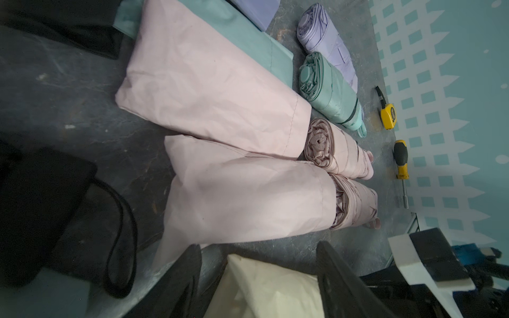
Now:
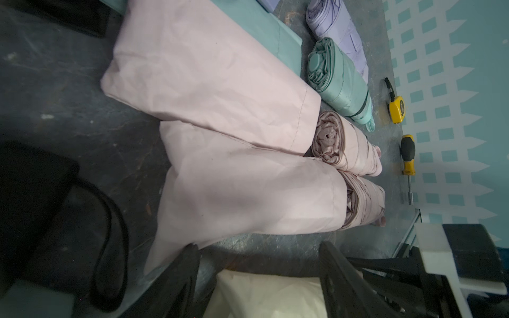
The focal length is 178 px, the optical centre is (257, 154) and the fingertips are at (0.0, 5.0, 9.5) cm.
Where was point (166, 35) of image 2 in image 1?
[171, 56]
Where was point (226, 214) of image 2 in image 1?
[224, 217]
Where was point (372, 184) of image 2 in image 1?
[363, 187]
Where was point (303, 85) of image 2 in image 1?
[294, 96]
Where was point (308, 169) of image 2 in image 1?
[299, 173]
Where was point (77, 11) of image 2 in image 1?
[96, 38]
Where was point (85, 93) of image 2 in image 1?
[101, 106]
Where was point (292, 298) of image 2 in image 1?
[291, 284]
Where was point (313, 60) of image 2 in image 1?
[304, 72]
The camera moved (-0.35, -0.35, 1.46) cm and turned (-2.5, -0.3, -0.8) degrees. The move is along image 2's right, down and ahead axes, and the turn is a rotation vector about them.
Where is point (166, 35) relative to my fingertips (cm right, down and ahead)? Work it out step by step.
Same point in image 1: (171, 56)
Lens distortion: small, but non-square pixels can throw off triangulation
Estimated depth ≈ 10.7 cm
Right of the camera ≈ -5.5 cm
Down from the camera ≈ -6.7 cm
Offset = (right, down, depth) − fingertips = (-5.5, -6.7, 10.7) − (0.0, 5.0, 9.5) = (-5.5, -11.7, 1.2) cm
Would closing now pinch that exact spot? no
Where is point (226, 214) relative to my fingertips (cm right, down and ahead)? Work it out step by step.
Same point in image 1: (224, 217)
Lens distortion: small
With the camera's turn undone = (224, 217) rotated by (2.5, 0.3, 0.8) degrees = (225, 208)
Disparity in y = 208 − 214 = -6 px, too small to triangulate
Estimated depth ≈ 9.9 cm
Right of the camera ≈ -1.7 cm
Down from the camera ≈ 3.1 cm
Offset = (right, down, depth) − fingertips = (-1.7, 3.1, 9.9) − (0.0, 5.0, 9.5) = (-1.7, -1.9, 0.4) cm
Would closing now pinch that exact spot? maybe
